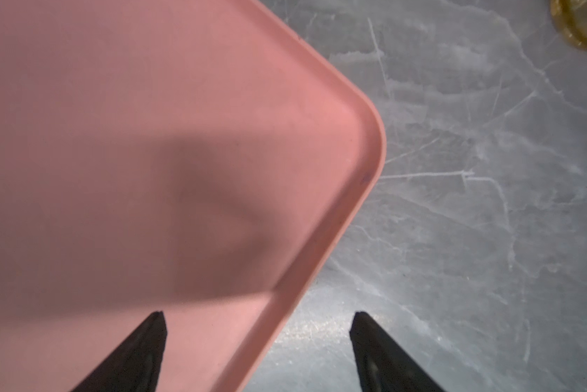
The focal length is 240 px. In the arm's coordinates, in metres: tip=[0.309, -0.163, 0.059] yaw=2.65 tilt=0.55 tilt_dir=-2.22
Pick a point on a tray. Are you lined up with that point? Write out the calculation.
Tray: at (161, 151)
Spot straight below the gripper: (251, 288)
Error right in the picture ≈ -0.053 m
Error up in the picture ≈ 0.076 m
Picture right, in the arm's axes = (cos(yaw), sin(yaw)) = (cos(2.65), sin(2.65)) = (-0.882, 0.472)
Picture up, in the arm's axes = (-sin(yaw), cos(yaw)) = (-0.472, -0.882)
Move = error right × picture right + error up × picture up = -0.053 × (-0.882, 0.472) + 0.076 × (-0.472, -0.882) = (0.011, -0.092) m
New position = tip + move = (0.309, -0.163) + (0.011, -0.092) = (0.320, -0.255) m
Distance to move = √(0.011² + (-0.092)²) = 0.093 m
Lined up (within 0.02 m)? 0.093 ≥ 0.02, so no
